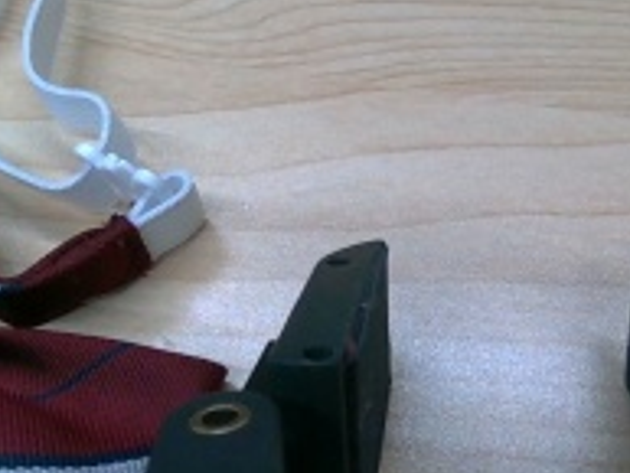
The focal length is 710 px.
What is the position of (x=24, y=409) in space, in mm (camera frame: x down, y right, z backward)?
(24, -39, -105)

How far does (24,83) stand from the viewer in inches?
6.28

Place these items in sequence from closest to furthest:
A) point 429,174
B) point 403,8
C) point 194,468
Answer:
point 194,468 < point 429,174 < point 403,8

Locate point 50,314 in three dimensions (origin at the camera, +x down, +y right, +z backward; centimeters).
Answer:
(1.3, -4.1, -12.3)

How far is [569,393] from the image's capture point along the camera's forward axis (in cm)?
10.5

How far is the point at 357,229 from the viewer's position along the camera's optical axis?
0.127m

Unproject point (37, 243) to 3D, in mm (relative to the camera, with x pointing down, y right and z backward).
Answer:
(1, -48, -136)

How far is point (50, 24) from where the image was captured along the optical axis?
0.521 ft

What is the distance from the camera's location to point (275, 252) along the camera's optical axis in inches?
5.01

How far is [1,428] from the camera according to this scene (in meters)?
0.101

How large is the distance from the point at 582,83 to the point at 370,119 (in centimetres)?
4.4

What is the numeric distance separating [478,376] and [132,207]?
6.5 centimetres

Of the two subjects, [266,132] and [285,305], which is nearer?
[285,305]

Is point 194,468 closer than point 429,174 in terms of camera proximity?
Yes

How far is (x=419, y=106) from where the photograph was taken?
0.463 ft

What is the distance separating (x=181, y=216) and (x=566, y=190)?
6.7 centimetres

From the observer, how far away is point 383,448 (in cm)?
10.5

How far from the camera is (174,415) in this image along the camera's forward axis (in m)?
0.070

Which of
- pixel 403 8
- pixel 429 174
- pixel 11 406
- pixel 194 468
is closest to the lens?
pixel 194 468

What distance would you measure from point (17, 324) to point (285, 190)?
0.049 metres

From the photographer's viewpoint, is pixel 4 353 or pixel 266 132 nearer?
pixel 4 353

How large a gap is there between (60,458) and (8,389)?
0.020m

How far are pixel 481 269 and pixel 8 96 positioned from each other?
4.04 inches
